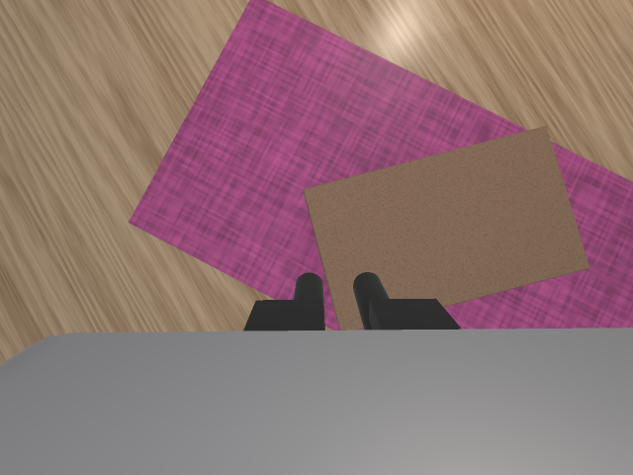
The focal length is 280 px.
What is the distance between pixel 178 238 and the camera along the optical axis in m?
0.287

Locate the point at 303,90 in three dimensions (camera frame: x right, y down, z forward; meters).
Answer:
(-0.014, -0.154, 0.294)

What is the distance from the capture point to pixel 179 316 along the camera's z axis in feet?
0.939

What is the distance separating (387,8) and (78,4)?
0.331 m

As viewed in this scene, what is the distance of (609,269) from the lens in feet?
0.931

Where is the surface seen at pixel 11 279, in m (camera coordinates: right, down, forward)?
(-0.314, 0.043, 0.289)

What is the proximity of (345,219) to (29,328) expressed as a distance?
1.125ft

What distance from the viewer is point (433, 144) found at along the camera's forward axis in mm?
290

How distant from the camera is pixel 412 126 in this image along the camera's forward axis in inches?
11.47

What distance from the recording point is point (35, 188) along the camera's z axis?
0.293 meters

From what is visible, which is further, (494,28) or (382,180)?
(494,28)

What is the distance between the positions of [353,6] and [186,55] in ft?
0.610

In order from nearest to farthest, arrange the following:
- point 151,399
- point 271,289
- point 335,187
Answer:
point 151,399, point 335,187, point 271,289

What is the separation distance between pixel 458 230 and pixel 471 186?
0.032m

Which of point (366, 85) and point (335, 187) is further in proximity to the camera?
point (366, 85)

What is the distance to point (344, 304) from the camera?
7.56 inches

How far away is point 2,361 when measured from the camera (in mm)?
285

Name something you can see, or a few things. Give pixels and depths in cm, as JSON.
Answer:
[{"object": "box", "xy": [448, 225], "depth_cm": 19.4}]
